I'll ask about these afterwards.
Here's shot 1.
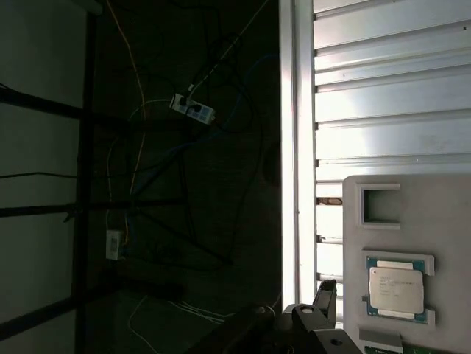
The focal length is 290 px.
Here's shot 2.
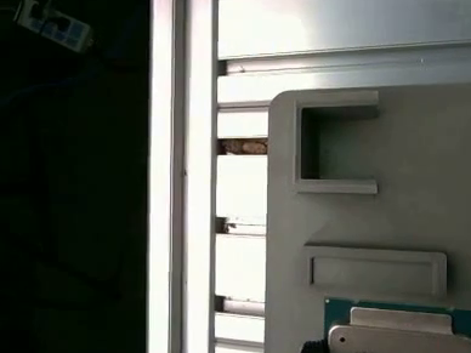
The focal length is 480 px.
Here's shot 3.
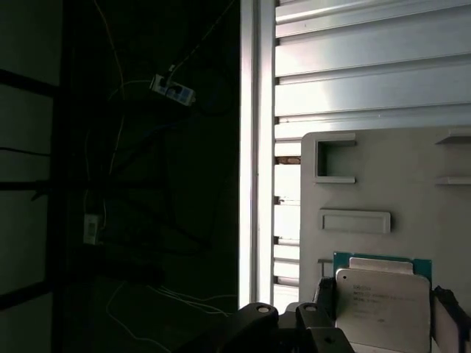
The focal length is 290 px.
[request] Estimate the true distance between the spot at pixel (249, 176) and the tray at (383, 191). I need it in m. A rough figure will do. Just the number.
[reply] 0.1
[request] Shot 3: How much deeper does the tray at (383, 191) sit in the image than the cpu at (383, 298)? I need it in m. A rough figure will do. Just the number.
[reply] 0.1
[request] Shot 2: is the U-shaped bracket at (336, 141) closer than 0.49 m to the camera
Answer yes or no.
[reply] yes
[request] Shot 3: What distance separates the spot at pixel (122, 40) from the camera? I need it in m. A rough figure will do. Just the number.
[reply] 1.3
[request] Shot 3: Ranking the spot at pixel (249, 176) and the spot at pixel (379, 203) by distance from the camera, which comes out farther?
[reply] spot at pixel (249, 176)
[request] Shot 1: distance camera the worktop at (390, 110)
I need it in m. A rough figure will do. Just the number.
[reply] 0.3
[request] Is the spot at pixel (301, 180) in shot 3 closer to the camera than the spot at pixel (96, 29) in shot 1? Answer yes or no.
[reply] yes
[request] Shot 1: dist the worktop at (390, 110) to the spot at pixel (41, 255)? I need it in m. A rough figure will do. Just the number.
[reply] 1.6
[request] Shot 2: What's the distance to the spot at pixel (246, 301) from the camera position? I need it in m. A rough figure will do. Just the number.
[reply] 0.2
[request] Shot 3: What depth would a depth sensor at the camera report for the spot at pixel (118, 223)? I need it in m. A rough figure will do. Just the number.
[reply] 1.3
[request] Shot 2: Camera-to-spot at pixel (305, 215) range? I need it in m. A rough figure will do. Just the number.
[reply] 0.2
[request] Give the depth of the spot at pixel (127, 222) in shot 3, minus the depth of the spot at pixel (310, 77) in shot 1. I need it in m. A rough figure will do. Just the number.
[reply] 1.0
